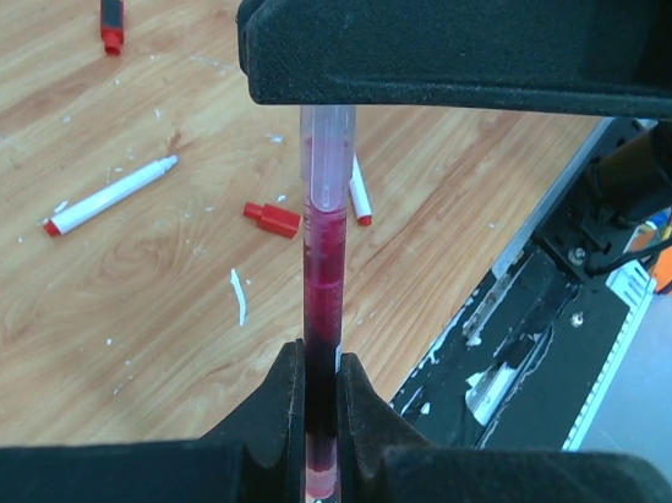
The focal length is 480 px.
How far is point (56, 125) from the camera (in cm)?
26.7
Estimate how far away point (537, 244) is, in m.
0.37
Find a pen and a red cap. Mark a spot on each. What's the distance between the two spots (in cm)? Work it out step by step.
Pen: at (91, 207), depth ≈ 25.5 cm
Red cap: at (278, 220), depth ≈ 28.8 cm
Gap in the image plane ≈ 9.8 cm
Depth gap = 28.8 − 25.5 = 3.3 cm
Straight-line distance = √(gap in the image plane² + depth gap²) = √(9.8² + 3.3²) = 10.3 cm
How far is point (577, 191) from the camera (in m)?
0.39
